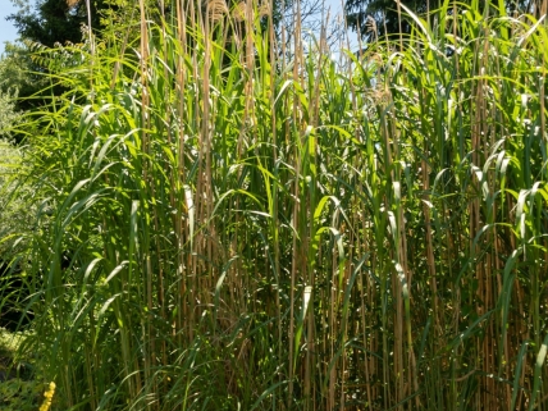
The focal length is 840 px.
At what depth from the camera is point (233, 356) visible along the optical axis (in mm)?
2538

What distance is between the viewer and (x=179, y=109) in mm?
2704

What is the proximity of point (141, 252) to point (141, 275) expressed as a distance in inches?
3.0

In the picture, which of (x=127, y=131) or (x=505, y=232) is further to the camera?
(x=127, y=131)

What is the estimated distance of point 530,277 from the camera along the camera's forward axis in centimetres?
222

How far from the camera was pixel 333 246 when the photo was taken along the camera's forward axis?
243cm

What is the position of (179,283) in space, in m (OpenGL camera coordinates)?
(-0.29, -0.24, -2.66)

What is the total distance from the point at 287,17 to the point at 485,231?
44.5 inches

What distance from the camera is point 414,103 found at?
2732 millimetres

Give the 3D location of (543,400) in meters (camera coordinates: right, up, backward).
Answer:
(0.73, -0.53, -2.22)

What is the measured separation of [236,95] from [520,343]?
122 cm

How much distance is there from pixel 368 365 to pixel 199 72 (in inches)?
44.0

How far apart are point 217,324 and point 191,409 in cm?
26

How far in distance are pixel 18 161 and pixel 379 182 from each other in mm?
1640

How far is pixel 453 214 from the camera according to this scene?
2.45m

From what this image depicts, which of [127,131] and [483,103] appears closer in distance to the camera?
[483,103]

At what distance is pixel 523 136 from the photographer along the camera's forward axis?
7.79 feet

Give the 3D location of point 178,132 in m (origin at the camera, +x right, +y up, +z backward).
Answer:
(-0.30, 0.23, -2.70)

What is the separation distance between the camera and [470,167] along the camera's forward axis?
236 cm

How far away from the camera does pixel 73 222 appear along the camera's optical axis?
9.21 ft
